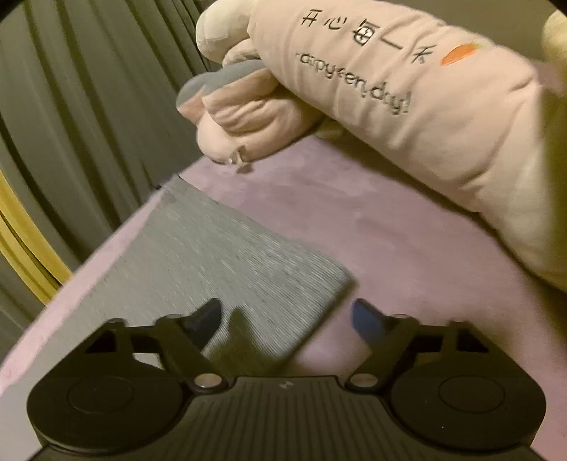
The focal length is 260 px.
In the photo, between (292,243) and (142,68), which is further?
(142,68)

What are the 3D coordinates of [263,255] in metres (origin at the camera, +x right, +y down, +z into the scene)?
(-0.021, 0.013, 0.235)

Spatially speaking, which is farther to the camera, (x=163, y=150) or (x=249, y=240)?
(x=163, y=150)

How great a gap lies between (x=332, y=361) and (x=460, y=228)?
14.4cm

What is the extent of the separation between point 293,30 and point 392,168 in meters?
0.181

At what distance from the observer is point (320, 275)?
0.646 ft

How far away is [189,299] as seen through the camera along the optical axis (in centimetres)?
22.5

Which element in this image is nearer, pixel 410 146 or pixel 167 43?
pixel 410 146

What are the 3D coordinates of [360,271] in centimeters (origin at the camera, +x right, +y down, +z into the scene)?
(5.4, 2.2, 18.9)

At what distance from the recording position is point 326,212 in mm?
250

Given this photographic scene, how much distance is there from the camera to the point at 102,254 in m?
0.388

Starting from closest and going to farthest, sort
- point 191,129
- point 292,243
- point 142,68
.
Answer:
point 292,243 → point 142,68 → point 191,129

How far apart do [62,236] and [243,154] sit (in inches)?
42.04

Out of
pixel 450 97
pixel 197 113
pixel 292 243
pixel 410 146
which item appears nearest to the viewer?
pixel 450 97

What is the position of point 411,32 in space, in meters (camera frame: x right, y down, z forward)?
(0.087, -0.146, 0.126)

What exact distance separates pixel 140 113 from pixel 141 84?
14.9 cm

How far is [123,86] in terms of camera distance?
35.25 inches

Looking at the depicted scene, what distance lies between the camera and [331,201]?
0.859 ft

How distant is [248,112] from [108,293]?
310mm

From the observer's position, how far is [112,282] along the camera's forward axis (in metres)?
0.297

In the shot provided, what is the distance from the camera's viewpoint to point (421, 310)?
0.148 meters

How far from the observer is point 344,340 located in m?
0.153

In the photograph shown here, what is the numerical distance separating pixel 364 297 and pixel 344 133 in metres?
0.279
